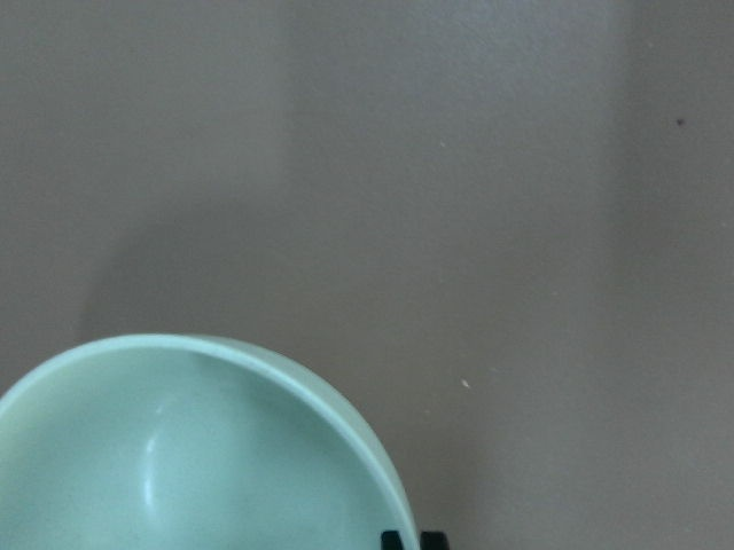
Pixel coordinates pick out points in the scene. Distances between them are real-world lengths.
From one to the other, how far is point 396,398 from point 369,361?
0.018 metres

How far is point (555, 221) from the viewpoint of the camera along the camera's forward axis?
0.200m

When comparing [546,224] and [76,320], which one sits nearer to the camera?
[546,224]

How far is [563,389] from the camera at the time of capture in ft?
0.668

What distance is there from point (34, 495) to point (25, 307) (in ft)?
0.262

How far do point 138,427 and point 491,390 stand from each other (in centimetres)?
13.4

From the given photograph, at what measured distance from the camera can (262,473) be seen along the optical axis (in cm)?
20.0

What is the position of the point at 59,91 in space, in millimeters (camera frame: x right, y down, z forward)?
(-126, -74, 216)

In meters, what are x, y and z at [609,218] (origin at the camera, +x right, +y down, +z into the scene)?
(0.090, -0.021, 0.198)

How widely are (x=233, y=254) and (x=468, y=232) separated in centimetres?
9.3

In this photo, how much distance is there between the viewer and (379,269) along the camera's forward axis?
208 millimetres

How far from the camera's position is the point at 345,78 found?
204 millimetres

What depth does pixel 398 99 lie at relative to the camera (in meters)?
0.203

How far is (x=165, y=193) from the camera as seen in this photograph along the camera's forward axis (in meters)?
0.214

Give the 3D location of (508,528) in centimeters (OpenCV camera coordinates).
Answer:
(5.5, 10.1, 20.9)

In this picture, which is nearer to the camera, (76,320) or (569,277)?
(569,277)

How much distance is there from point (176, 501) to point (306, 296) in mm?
91

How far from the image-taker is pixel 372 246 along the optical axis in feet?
0.680

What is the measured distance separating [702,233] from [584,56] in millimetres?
78

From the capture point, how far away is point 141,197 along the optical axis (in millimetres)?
215
